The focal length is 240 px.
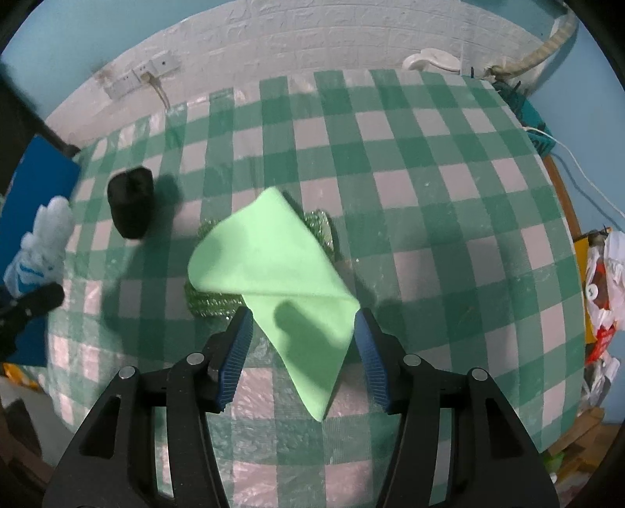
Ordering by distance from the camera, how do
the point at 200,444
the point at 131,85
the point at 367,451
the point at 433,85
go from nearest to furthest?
the point at 200,444
the point at 367,451
the point at 433,85
the point at 131,85

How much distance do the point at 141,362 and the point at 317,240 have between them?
177 mm

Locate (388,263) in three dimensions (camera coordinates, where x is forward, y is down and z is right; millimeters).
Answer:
(162, 7, 60)

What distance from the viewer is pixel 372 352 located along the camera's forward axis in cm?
8.7

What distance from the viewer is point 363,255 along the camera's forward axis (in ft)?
0.546

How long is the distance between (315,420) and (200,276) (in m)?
0.127

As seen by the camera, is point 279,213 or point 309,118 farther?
point 309,118

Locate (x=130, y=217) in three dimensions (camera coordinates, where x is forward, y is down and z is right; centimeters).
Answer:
(16.8, -3.1, -14.8)

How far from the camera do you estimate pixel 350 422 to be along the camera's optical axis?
0.125 meters

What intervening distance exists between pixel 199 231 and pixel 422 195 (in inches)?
7.31

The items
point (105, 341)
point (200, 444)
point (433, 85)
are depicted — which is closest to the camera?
point (200, 444)

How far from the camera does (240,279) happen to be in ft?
0.520

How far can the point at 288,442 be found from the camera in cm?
12.2

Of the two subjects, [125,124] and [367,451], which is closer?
[367,451]

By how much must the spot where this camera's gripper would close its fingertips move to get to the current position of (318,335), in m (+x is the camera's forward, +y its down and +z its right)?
(0.016, 0.015, 0.009)

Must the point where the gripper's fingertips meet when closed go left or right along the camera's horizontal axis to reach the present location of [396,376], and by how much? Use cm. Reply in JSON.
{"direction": "right", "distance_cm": 3.1}

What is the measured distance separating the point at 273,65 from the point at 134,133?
59.0cm

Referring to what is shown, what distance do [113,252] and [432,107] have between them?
360 mm

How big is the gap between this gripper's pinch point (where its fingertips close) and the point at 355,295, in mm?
46

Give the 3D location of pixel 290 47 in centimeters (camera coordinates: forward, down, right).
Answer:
(53.2, -62.4, -3.5)

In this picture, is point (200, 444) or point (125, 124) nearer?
point (200, 444)

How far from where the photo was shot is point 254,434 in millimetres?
126

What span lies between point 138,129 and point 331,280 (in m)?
0.304

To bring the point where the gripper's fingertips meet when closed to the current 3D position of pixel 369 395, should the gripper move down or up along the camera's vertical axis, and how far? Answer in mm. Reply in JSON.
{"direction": "down", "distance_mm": 54}

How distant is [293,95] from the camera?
208 mm

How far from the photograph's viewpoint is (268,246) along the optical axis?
16.5cm

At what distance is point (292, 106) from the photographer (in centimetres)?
20.8
